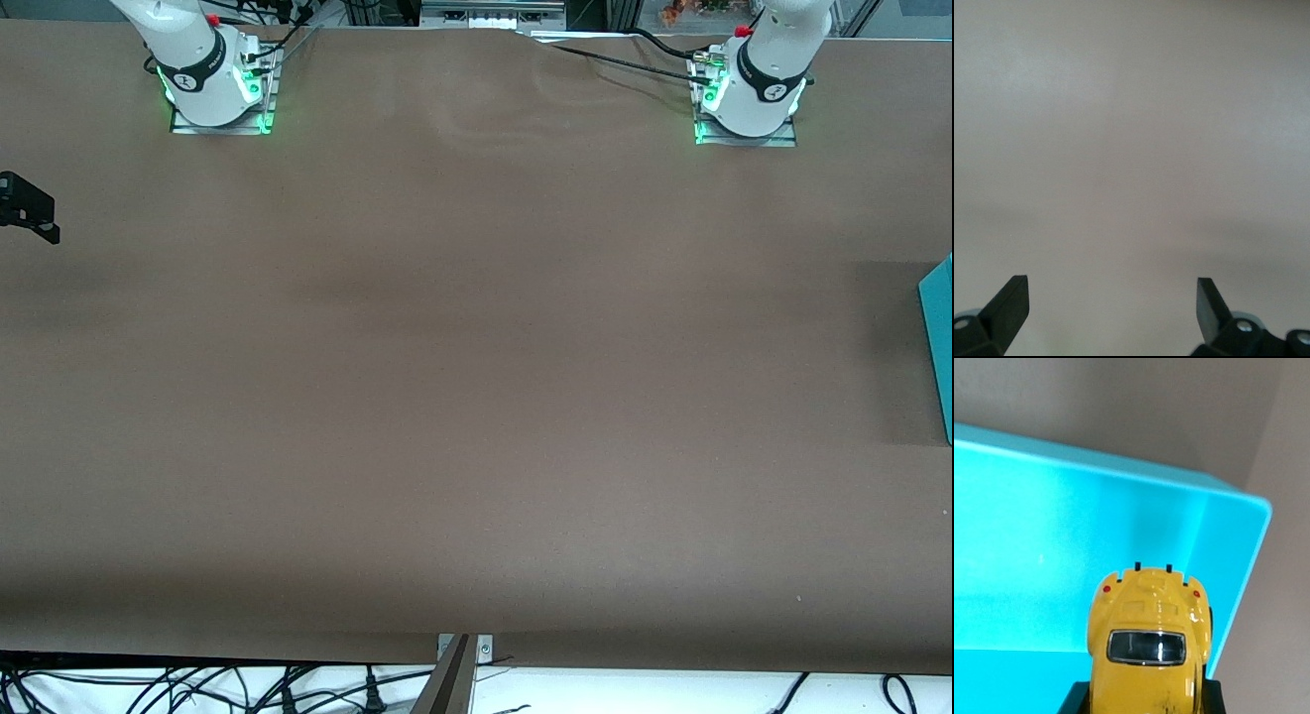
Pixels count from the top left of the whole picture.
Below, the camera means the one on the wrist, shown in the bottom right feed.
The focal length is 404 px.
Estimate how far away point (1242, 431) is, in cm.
39.2
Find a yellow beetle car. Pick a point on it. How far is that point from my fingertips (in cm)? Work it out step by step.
Where the fingertips would meet: at (1144, 702), depth ≈ 16.4 cm
Yellow beetle car: at (1147, 695), depth ≈ 13.3 cm
Forward = object depth − fingertip depth = 13.3 − 16.4 = -3.1 cm
Right of the fingertips ≈ 0.3 cm
Down from the fingertips ≈ -1.4 cm
Distance = √(forward² + right² + down²) = √((-3.1)² + 0.3² + (-1.4)²) = 3.4 cm
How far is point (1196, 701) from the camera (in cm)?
13.9
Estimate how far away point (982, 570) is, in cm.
37.4
